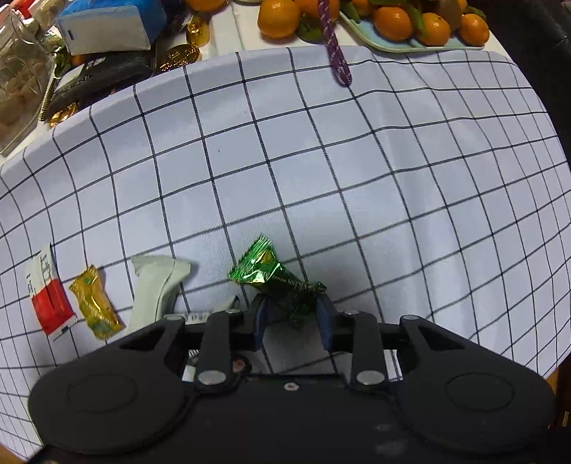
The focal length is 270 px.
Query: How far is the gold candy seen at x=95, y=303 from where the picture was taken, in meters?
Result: Depth: 0.150 m.
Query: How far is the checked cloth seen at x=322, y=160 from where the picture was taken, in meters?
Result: Depth: 0.179 m.
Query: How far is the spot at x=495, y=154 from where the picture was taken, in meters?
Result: Depth: 0.183 m.
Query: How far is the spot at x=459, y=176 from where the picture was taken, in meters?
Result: Depth: 0.179 m.
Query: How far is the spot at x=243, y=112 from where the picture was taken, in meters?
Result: Depth: 0.182 m.
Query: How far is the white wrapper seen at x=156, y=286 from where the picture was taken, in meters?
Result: Depth: 0.146 m.
